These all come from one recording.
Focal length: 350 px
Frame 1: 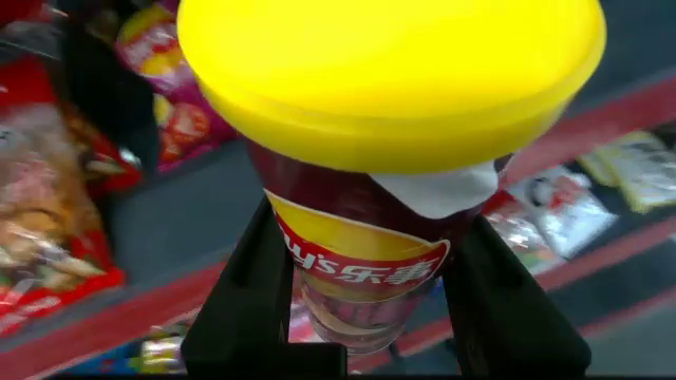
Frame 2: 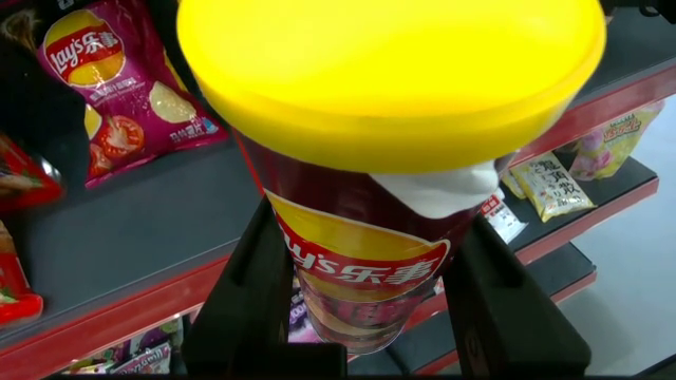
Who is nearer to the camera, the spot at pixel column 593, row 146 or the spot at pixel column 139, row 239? The spot at pixel column 139, row 239
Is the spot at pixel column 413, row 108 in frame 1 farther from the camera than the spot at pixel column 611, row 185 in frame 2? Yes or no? No
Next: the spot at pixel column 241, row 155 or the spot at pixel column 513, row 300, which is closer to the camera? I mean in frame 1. The spot at pixel column 513, row 300
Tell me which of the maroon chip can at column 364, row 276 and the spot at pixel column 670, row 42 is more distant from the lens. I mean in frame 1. The spot at pixel column 670, row 42
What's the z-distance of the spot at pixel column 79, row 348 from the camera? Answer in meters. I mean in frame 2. 0.30 m
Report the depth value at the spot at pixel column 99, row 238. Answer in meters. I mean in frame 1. 0.36 m
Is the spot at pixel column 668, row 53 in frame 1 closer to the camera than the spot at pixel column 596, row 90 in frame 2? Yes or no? Yes
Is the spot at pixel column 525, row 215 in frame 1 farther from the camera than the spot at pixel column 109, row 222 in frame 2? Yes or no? Yes
